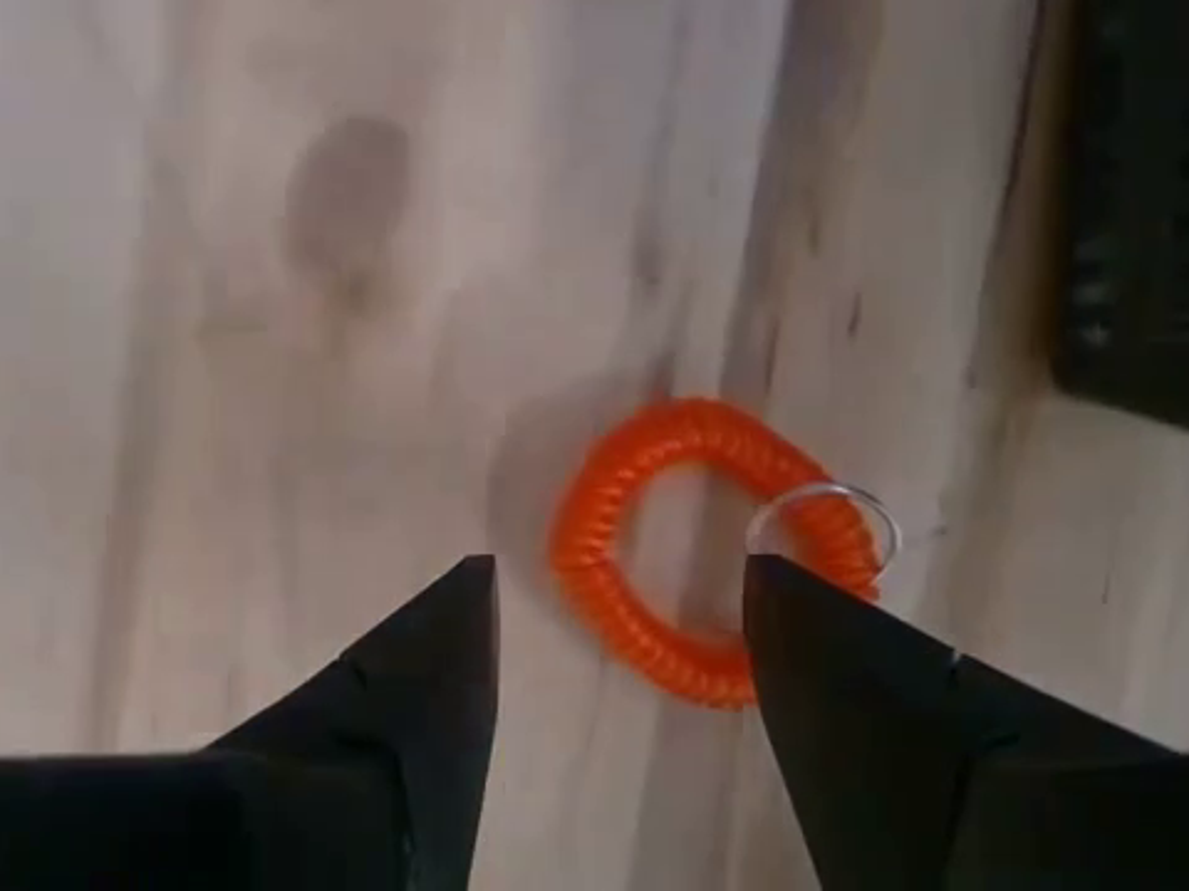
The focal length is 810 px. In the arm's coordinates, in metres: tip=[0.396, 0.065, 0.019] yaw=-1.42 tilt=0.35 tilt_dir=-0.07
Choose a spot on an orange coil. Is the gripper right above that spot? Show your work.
Orange coil: pixel (679, 431)
Spot straight below the gripper: (614, 554)
Error right in the picture ≈ 0.010 m
Error up in the picture ≈ 0.020 m
Picture right, in the arm's axes = (cos(yaw), sin(yaw)) = (cos(-1.42), sin(-1.42)) = (0.150, -0.989)
Picture up, in the arm's axes = (-sin(yaw), cos(yaw)) = (0.989, 0.150)
Move = error right · picture right + error up · picture up = 0.010 · (0.150, -0.989) + 0.020 · (0.989, 0.150) = (0.021, -0.007) m
New position = tip + move = (0.396, 0.065) + (0.021, -0.007) = (0.417, 0.058) m
Length of the move = √(0.021² + (-0.007)²) = 0.022 m
Lined up (within 0.02 m)? 0.022 ≥ 0.02, so no
